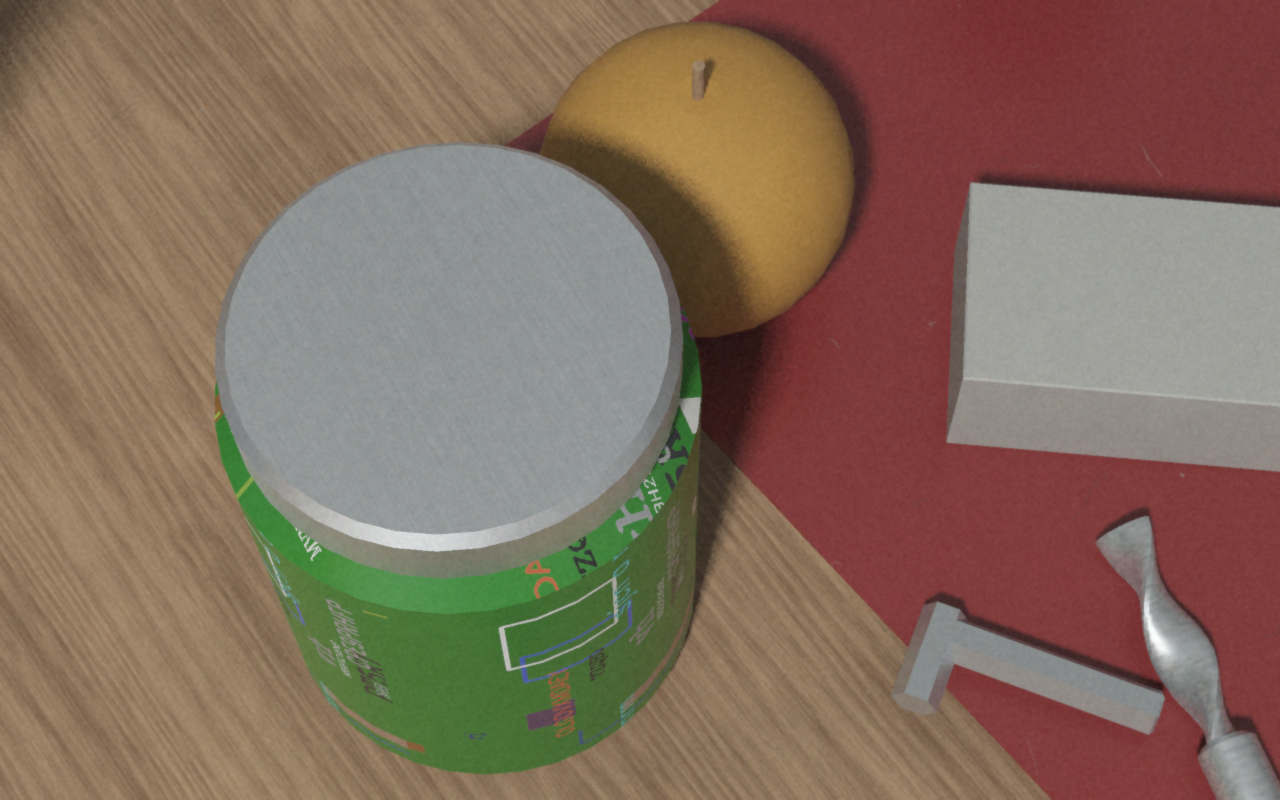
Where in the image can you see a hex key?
(1015,667)

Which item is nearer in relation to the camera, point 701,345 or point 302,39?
point 701,345

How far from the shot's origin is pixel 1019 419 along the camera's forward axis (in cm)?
45.7

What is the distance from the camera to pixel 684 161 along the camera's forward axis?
0.432 meters

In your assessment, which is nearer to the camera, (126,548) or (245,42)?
(126,548)

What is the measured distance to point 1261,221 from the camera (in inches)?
18.13

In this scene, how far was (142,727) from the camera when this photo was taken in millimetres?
443

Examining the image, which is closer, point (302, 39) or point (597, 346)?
point (597, 346)

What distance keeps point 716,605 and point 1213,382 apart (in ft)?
0.370

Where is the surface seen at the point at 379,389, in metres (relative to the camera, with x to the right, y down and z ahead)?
(-0.043, -0.002, 0.352)

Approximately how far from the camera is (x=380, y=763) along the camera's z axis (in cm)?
43.8

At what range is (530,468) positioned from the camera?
0.345 metres

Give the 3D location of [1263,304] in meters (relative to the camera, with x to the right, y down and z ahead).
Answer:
(0.131, -0.020, 0.451)

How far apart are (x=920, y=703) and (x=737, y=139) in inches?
4.73

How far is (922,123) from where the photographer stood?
510 mm

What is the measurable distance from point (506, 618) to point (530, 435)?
33mm

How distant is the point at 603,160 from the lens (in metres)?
0.438
